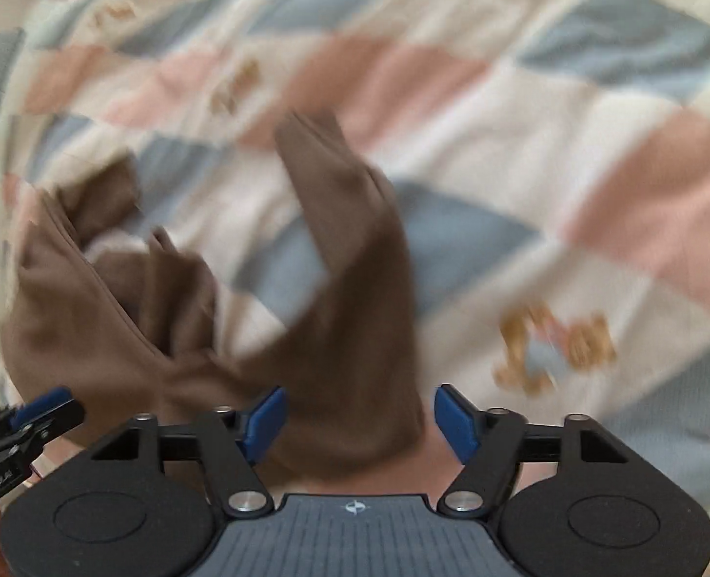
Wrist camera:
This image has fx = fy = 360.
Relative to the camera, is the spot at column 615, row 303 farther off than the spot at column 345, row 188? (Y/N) N
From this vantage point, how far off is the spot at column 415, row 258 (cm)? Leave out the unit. 22
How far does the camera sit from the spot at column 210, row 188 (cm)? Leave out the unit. 32
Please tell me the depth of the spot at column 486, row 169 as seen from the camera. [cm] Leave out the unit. 21
